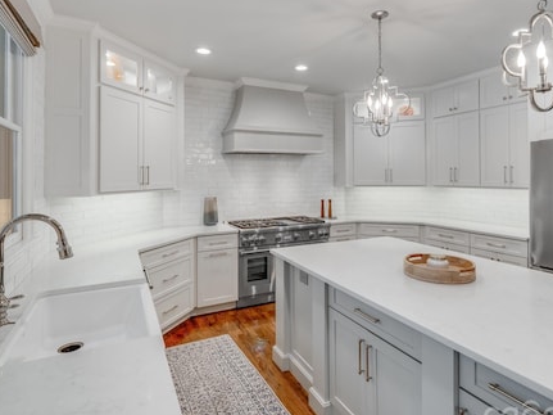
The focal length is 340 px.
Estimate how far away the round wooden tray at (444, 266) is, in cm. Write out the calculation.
Opposite edges: (403, 266), (475, 271)
Physical size ≈ 36.4 cm
Size in the image = sqrt((475 - 403)^2 + (271 - 266)^2) = 72 px
Depth = focal length * physical size / size in the image = 340 * 36.4 / 72 = 171.9 cm
